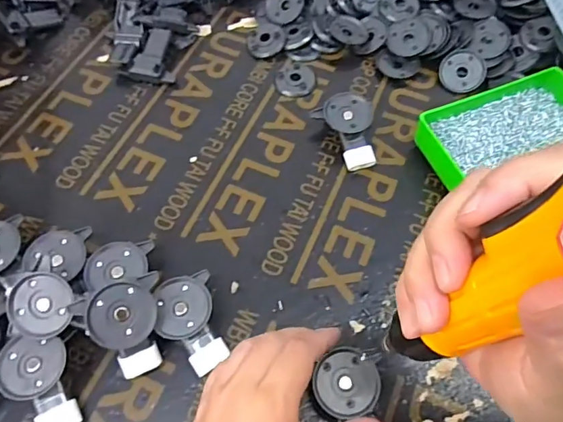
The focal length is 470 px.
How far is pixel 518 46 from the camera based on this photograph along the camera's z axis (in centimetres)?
45.9

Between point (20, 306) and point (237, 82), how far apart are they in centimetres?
27.5

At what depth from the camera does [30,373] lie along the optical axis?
12.35 inches

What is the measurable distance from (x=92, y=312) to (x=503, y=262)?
0.251m

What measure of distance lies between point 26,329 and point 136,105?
227 millimetres

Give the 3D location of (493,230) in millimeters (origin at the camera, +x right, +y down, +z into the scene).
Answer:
(77, 7, 168)

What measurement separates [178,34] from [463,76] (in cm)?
29.3

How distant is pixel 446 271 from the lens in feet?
0.603

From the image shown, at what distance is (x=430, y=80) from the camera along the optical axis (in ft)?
1.528

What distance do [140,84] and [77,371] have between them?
271 millimetres

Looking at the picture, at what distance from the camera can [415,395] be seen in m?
0.328

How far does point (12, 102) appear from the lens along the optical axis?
0.456m

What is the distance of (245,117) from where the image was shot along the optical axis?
446 mm

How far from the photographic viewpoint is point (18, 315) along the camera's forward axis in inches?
12.52

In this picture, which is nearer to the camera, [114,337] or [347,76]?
[114,337]

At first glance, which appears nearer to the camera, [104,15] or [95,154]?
[95,154]

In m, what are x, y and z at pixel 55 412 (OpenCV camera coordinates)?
(-0.146, 0.131, 0.311)

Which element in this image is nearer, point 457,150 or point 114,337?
point 114,337

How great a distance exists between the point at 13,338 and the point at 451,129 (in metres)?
0.375

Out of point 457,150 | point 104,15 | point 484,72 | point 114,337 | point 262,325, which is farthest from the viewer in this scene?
point 104,15

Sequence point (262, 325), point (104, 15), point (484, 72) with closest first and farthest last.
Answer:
point (262, 325) < point (484, 72) < point (104, 15)

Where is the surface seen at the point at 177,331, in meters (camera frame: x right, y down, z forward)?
(-0.072, 0.083, 0.328)

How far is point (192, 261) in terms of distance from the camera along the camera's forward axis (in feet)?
1.240
